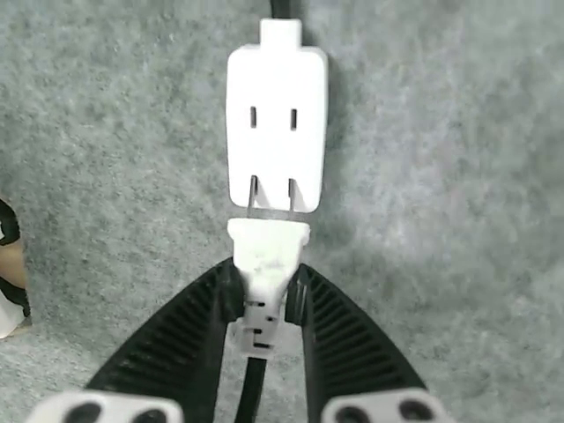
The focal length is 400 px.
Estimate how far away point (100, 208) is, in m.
0.172
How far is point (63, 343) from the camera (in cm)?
22.2
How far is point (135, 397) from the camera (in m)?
0.073
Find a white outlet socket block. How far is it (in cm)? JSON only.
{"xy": [277, 77], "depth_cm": 11.8}
